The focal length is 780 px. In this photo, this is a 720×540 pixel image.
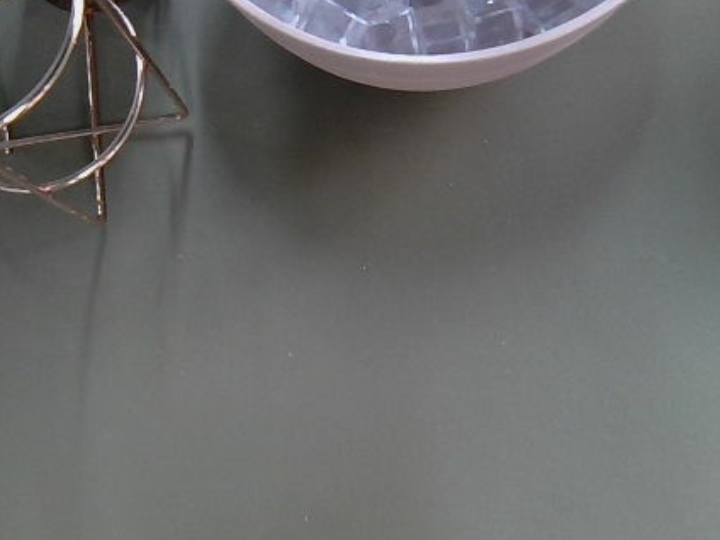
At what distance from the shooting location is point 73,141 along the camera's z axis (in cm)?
36.5

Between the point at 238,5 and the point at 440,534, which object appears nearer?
the point at 238,5

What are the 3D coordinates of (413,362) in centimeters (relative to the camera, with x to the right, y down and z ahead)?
(2.3, 4.0, 33.8)

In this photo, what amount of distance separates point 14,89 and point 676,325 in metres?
0.320

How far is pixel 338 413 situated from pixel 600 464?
11.0cm

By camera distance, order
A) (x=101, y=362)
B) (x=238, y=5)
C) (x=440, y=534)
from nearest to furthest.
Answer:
1. (x=238, y=5)
2. (x=440, y=534)
3. (x=101, y=362)

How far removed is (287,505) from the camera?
33.2 cm

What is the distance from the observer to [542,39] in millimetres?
253

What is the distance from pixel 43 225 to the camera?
1.181 ft

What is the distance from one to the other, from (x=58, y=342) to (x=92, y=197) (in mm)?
68

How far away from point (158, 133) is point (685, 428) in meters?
0.264

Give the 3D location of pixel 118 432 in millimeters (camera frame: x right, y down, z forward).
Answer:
(-107, 72, 342)

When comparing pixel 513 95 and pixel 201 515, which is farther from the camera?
pixel 513 95

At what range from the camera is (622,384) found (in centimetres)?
33.1

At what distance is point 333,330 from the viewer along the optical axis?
34.2cm

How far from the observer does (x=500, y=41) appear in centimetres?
30.2

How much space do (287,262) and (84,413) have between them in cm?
11.3

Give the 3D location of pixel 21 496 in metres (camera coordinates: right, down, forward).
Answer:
(-0.150, 0.100, 0.340)

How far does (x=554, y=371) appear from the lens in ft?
1.095

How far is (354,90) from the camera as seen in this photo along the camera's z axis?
36.0 centimetres

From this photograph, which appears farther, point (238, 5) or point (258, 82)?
point (258, 82)

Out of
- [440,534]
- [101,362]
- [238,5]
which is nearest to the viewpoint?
[238,5]

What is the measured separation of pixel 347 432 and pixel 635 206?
0.157 metres
